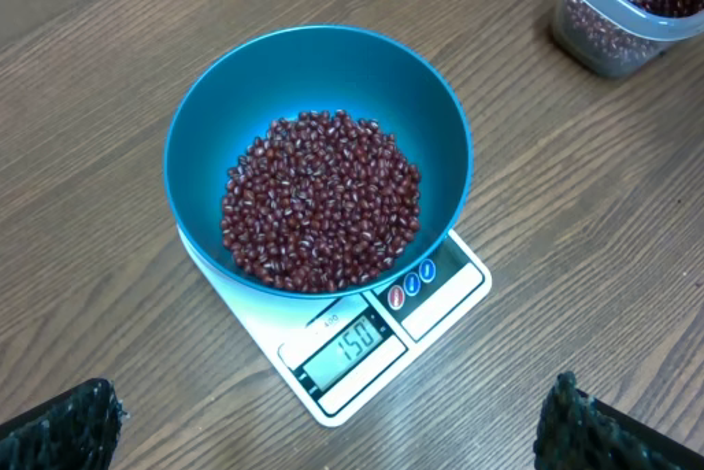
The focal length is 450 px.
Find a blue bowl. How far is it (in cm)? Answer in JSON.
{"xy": [311, 67], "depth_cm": 28.7}
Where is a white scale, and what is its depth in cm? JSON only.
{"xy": [341, 343], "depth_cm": 29.2}
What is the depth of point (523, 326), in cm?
30.9
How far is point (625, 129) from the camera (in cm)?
35.7
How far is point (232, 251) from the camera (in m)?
0.27
